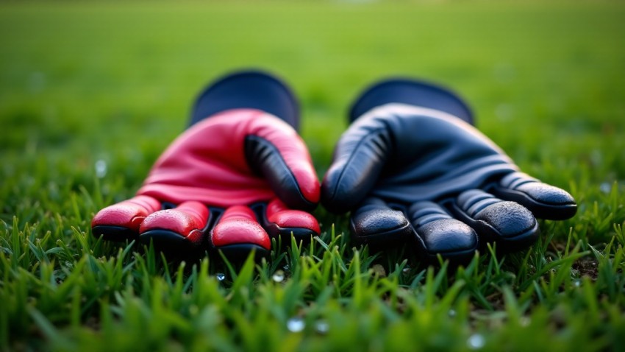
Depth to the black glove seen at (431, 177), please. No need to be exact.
Maybe 13in.
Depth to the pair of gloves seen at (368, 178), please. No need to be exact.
Maybe 12in.
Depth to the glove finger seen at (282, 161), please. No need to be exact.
Maybe 12in.
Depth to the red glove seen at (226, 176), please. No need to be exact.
Maybe 13in.
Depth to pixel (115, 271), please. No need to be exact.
Maybe 11in.
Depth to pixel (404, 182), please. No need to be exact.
Maybe 13in.
